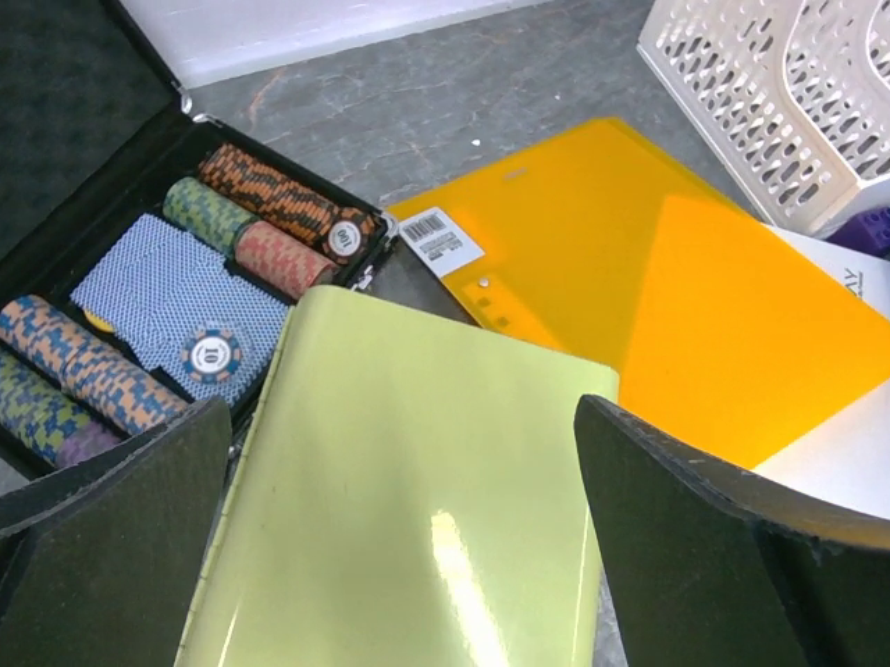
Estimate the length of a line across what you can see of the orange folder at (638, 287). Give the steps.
Actual size: about 31.7 cm
Edge pixels: (479, 170), (820, 422)
Apparent size = sqrt((820 - 479)^2 + (422 - 170)^2) = 424 px
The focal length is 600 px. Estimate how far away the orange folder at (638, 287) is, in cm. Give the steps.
Depth = focal length * actual size / apparent size = 600 * 31.7 / 424 = 44.9 cm
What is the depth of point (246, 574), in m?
0.214
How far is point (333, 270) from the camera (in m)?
0.450
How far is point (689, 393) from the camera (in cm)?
39.1
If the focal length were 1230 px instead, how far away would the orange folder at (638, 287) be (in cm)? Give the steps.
Depth = focal length * actual size / apparent size = 1230 * 31.7 / 424 = 92.0 cm
